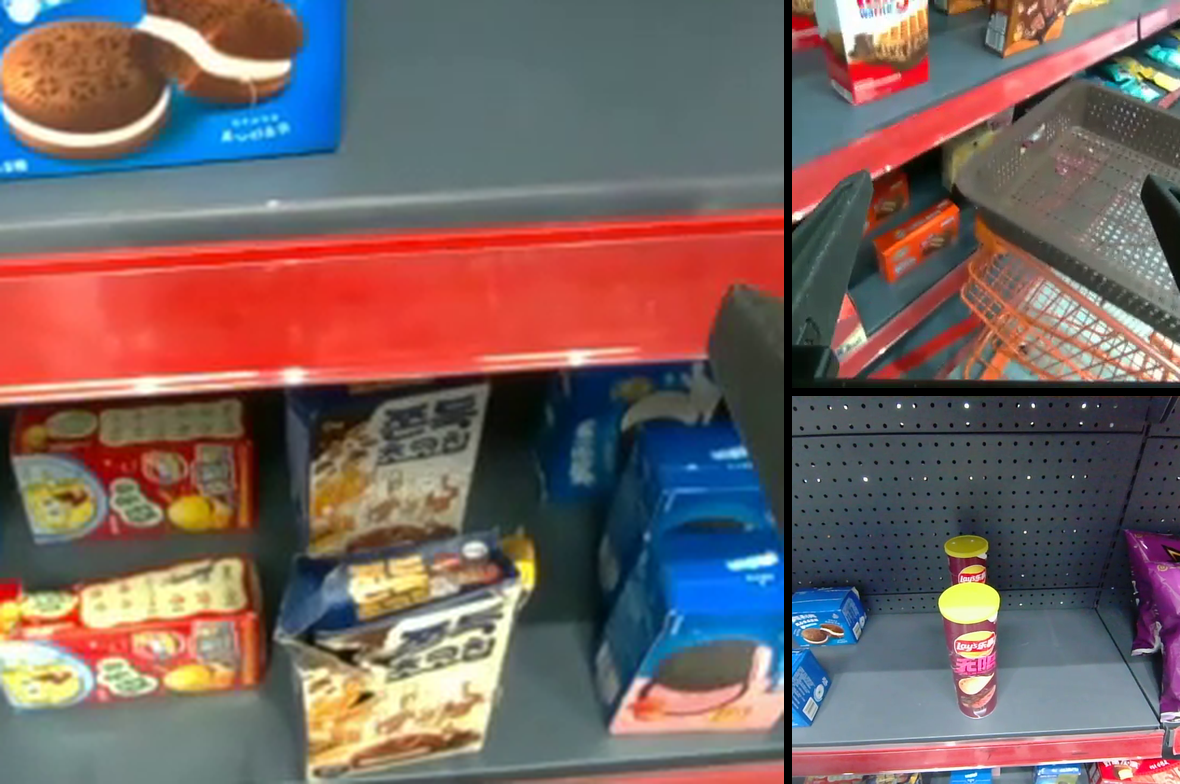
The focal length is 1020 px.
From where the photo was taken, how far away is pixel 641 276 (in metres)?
0.293

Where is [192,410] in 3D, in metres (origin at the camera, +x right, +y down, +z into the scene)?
(-0.120, 0.012, 0.596)

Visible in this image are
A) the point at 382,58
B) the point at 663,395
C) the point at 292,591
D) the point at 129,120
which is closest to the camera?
the point at 129,120

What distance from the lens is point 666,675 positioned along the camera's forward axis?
1.871 ft

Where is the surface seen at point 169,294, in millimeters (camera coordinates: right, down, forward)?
(-60, -26, 267)

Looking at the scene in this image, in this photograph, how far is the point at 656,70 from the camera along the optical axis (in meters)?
0.342

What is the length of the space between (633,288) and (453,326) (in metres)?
0.050

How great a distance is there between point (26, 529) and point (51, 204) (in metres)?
0.416

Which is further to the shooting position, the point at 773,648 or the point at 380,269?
the point at 773,648

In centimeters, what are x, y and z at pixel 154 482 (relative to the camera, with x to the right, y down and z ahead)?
(-14.8, 5.7, 62.0)

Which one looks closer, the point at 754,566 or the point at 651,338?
the point at 651,338

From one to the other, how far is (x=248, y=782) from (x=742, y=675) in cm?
27.6

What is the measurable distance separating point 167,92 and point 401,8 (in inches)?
4.99

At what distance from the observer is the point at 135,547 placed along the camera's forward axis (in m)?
0.637

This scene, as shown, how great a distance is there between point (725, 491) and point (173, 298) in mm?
387

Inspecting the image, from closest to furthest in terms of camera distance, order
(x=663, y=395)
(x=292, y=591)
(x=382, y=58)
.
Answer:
(x=382, y=58), (x=292, y=591), (x=663, y=395)

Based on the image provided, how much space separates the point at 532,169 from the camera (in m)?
0.297

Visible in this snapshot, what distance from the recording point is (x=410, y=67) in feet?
1.092

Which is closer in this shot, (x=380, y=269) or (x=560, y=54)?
(x=380, y=269)

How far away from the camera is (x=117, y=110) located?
266 millimetres

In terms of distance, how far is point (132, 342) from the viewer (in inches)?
10.69

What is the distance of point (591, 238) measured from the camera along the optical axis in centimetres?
28.6

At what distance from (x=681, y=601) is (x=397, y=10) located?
333mm
